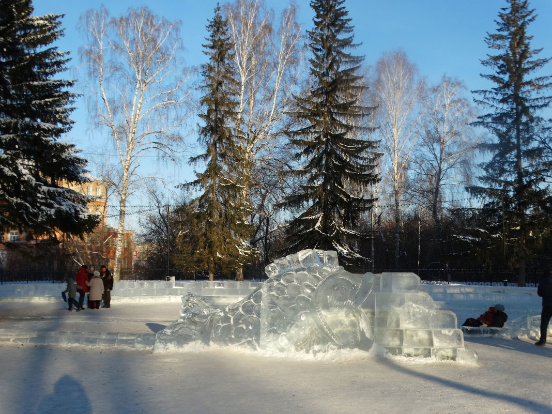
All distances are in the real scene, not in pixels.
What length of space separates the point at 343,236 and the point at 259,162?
25.5 feet

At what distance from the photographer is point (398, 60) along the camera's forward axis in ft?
114

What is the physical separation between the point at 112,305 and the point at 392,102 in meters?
23.0

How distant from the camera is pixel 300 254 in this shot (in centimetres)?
941

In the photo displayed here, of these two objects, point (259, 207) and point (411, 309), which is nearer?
point (411, 309)

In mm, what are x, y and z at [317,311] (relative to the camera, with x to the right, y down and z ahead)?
(715, 1794, 8547)

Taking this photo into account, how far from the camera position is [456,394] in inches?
247

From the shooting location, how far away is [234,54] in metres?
28.5

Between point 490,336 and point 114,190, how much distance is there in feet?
71.3

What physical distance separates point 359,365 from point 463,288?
52.2 feet

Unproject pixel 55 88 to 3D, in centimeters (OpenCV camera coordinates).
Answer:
(-712, -384, 1606)

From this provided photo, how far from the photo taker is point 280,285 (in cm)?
895

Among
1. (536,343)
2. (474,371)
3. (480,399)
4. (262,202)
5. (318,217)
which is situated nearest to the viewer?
(480,399)

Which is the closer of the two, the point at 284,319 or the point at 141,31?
the point at 284,319

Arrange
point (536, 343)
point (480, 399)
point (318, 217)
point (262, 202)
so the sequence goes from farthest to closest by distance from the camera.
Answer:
1. point (262, 202)
2. point (318, 217)
3. point (536, 343)
4. point (480, 399)

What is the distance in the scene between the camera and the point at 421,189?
119 ft

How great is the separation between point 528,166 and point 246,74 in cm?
1670

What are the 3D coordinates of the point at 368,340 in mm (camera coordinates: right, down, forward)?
(1627, 2339, 8727)

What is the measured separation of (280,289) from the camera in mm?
8922

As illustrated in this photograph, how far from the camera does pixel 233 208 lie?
88.5 ft

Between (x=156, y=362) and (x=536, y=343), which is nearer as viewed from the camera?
(x=156, y=362)

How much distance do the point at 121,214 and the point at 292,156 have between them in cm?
1031

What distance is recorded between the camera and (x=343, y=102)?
26359mm
